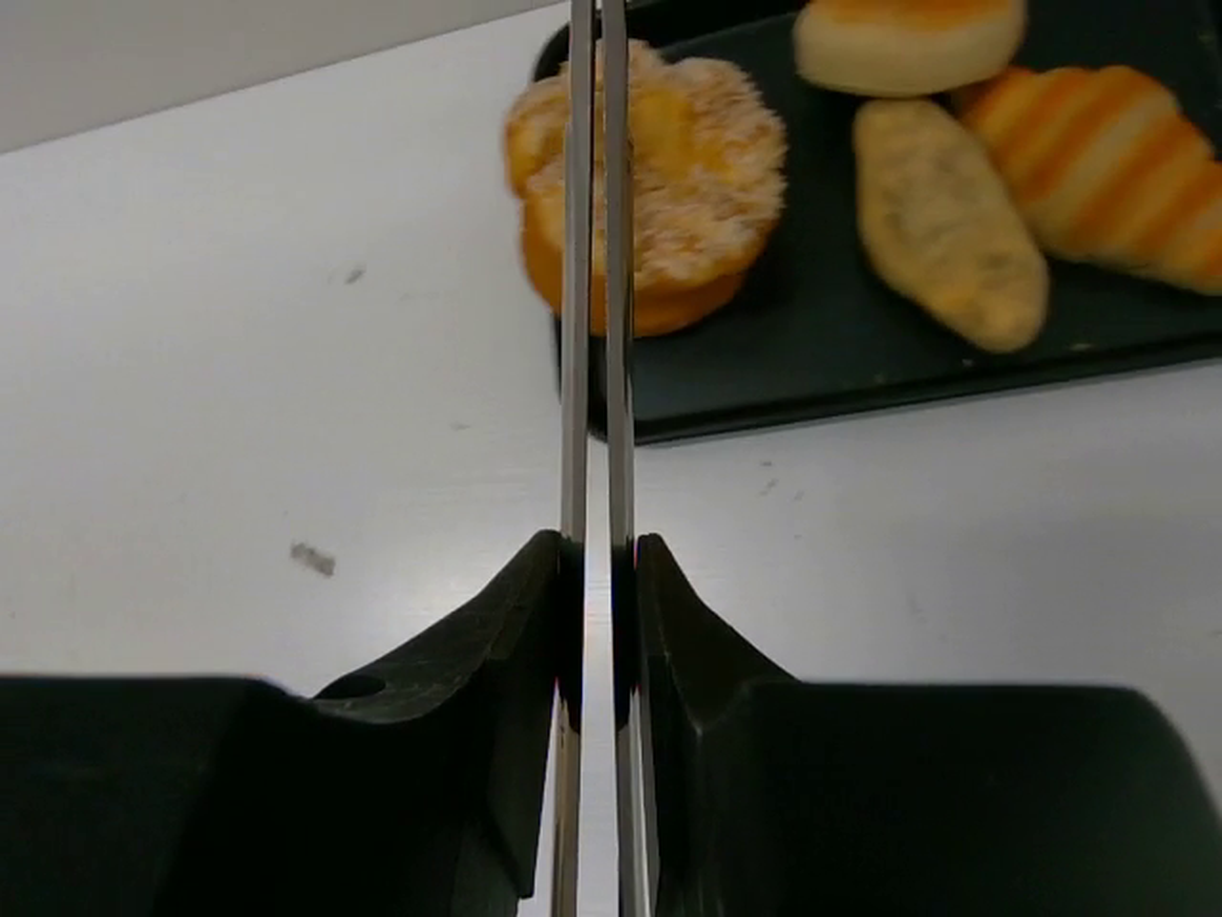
[request] If the gripper were lined up over the croissant but meant to reach the small roll at (x=907, y=39), which way should it shift in the image, right or left?
[reply] left
[request] In the camera's image, would moving the small roll at (x=907, y=39) straight to the right head it toward the croissant?
[reply] yes
[request] Turn this picture through a half turn: is the black tray at (x=841, y=325) then on the right or left of it?
[reply] left
